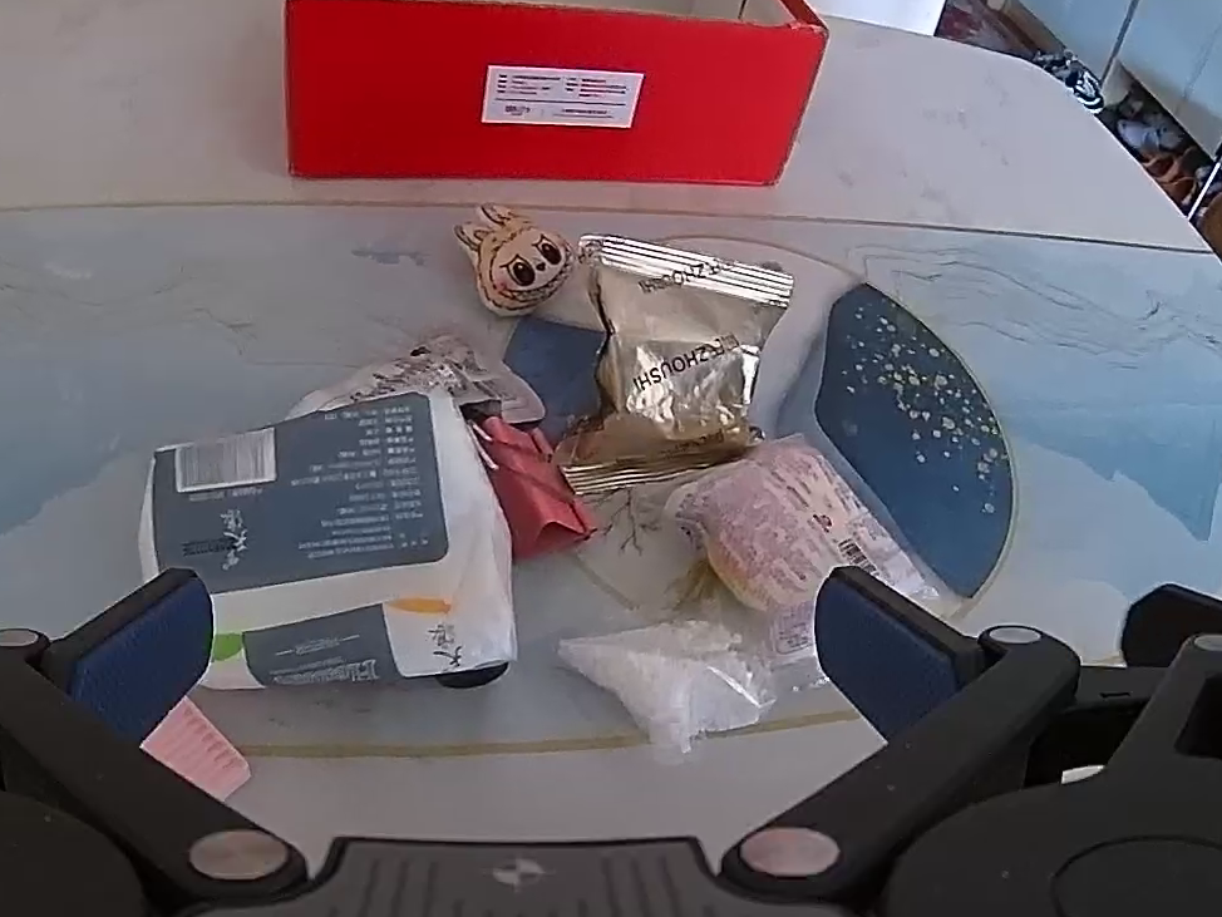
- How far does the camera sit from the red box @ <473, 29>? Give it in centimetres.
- About 43.0 centimetres
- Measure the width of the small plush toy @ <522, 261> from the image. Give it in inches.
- About 2.0 inches
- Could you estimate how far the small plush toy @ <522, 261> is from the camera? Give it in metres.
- About 0.422 metres
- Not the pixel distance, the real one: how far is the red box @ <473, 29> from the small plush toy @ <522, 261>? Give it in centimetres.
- About 11.6 centimetres
